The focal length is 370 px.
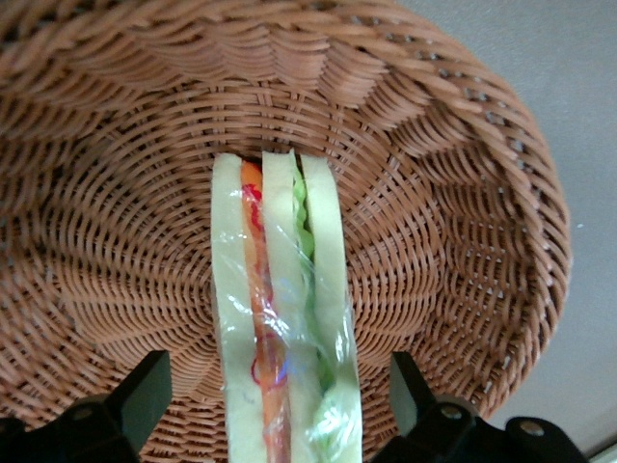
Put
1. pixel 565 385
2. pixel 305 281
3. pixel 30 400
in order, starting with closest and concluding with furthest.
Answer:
1. pixel 305 281
2. pixel 30 400
3. pixel 565 385

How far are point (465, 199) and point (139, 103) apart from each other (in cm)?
14.8

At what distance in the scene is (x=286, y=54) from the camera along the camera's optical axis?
128mm

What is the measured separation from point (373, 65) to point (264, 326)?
96 millimetres

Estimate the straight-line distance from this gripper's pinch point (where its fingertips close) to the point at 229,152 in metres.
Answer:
0.09

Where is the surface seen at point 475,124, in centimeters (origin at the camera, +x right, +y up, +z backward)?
(5.4, 3.7, -12.3)

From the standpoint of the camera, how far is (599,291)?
0.24 meters

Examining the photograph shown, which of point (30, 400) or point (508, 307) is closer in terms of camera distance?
point (508, 307)

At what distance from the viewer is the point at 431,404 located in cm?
11.2

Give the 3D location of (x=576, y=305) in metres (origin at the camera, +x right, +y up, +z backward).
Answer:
(0.177, -0.046, -0.249)

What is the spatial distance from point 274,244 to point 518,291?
0.12 metres

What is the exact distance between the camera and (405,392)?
122 millimetres

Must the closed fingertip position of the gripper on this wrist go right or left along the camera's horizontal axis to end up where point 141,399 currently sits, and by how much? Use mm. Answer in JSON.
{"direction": "left", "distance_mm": 44}

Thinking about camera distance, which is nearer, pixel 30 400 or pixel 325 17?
pixel 325 17

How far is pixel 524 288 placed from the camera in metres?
0.17

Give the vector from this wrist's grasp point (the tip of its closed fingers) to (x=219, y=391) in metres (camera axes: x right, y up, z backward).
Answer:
(-0.050, -0.052, -0.089)

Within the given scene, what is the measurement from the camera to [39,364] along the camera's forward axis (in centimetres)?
20.7

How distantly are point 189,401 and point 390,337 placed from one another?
144mm

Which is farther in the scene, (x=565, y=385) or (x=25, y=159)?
(x=565, y=385)

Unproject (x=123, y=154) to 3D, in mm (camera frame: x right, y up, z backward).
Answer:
(-84, 37, -167)

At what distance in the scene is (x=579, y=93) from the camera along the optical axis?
6.92 inches

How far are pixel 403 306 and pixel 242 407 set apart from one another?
0.397ft

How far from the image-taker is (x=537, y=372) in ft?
0.93

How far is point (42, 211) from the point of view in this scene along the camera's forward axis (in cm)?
18.2

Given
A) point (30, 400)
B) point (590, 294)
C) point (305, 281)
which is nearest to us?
point (305, 281)

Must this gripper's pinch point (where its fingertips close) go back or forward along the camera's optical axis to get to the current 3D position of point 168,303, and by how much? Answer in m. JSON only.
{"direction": "forward", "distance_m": 0.045}

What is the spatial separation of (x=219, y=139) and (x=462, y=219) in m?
0.12
